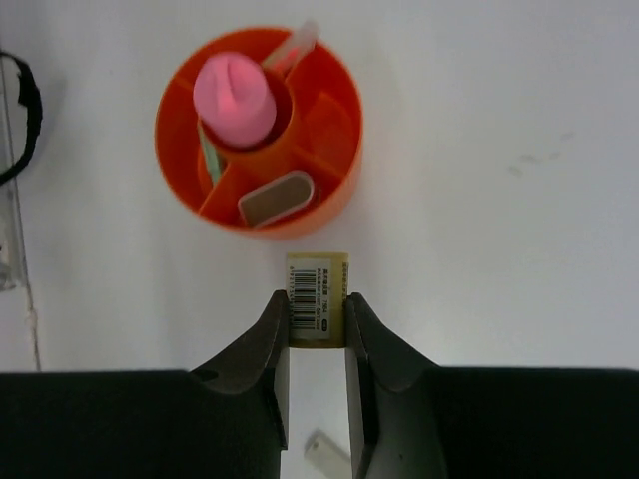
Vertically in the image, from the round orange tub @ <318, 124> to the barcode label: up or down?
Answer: Down
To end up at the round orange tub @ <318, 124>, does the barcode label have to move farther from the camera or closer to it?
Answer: Farther
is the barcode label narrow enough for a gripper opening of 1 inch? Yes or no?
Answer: Yes
